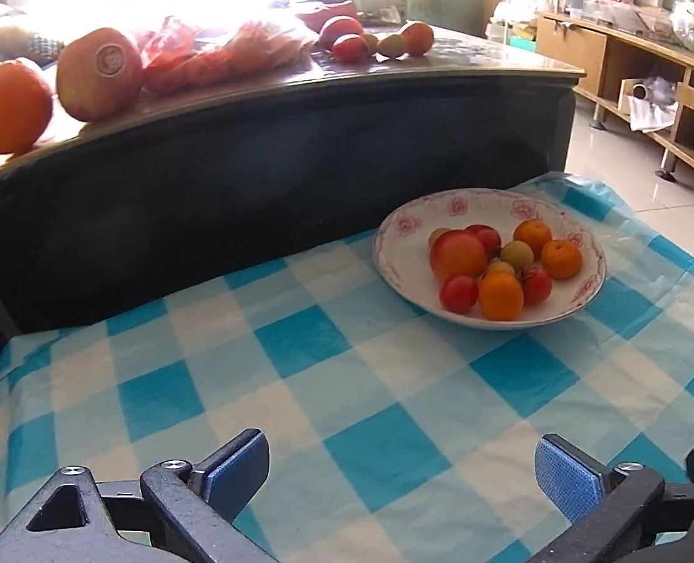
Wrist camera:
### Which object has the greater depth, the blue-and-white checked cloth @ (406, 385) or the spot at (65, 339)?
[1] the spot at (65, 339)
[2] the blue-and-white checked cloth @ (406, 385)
[1] the spot at (65, 339)

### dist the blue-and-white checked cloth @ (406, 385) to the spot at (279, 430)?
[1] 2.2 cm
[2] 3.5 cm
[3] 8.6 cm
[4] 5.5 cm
[3] 8.6 cm

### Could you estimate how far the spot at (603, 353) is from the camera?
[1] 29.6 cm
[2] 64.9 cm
[1] 29.6 cm

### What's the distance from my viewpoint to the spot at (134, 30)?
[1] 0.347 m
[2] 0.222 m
[1] 0.347 m

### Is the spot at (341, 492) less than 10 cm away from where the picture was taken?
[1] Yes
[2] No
[2] No

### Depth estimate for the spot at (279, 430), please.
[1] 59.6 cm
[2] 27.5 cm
[2] 27.5 cm

